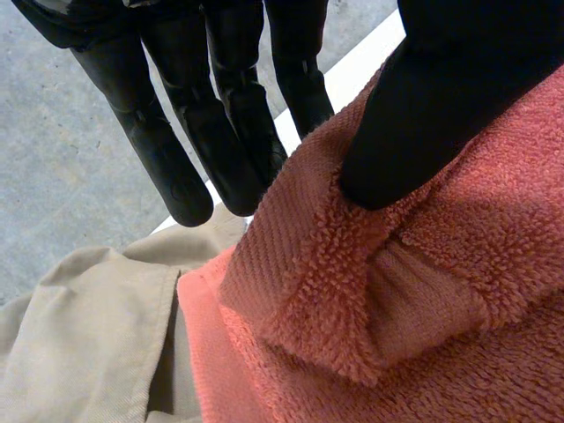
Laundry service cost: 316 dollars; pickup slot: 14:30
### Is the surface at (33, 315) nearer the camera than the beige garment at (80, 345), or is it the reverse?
beige garment at (80, 345)

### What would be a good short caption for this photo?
Robot hand handling a coral towel

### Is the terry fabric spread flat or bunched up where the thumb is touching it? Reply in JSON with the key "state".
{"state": "bunched up"}

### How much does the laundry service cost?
316 dollars

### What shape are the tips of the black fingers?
Rounded

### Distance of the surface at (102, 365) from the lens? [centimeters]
15.8

